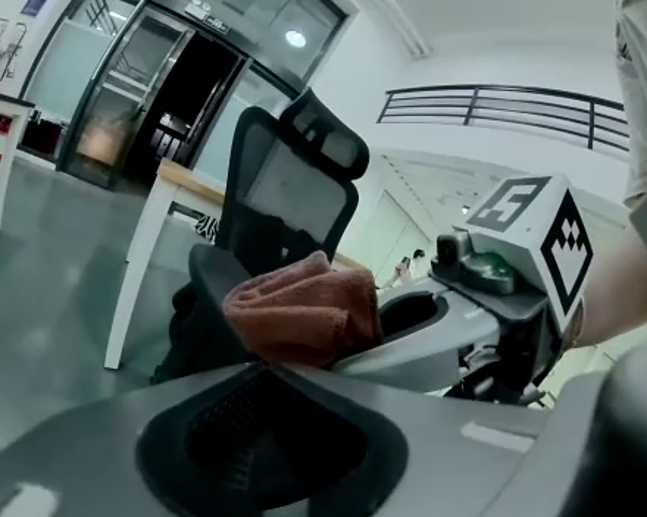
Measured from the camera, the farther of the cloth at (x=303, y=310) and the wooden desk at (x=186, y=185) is the wooden desk.
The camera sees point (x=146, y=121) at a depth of 192 cm.
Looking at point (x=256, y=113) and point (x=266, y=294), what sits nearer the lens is point (x=266, y=294).
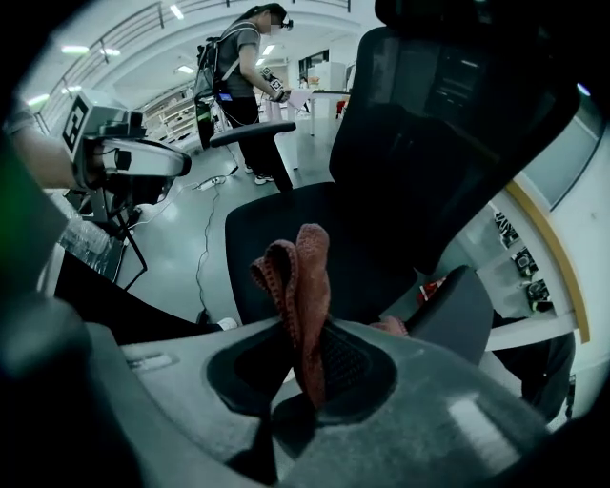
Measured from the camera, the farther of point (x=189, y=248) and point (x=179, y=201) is point (x=179, y=201).
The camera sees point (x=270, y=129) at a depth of 32 cm.
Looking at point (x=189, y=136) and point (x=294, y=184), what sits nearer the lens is point (x=294, y=184).
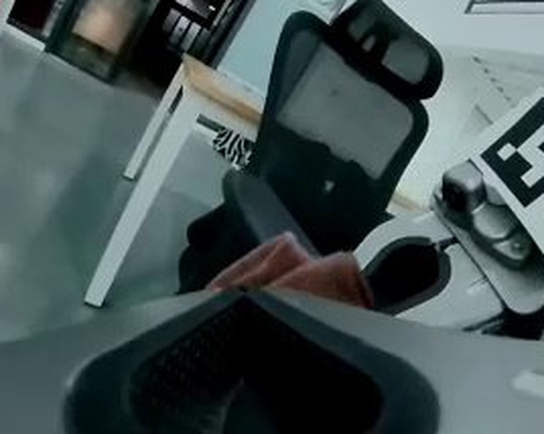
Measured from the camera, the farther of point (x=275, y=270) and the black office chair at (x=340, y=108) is the black office chair at (x=340, y=108).
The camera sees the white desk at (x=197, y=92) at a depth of 60 cm.
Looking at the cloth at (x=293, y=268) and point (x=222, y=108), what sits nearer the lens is the cloth at (x=293, y=268).
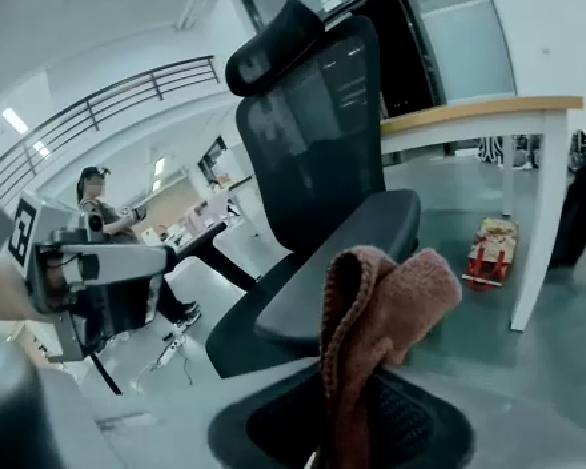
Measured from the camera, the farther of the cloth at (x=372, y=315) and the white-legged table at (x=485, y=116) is the white-legged table.
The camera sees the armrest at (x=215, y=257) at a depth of 63 cm.
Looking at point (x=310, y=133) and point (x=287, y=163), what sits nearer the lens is point (x=310, y=133).
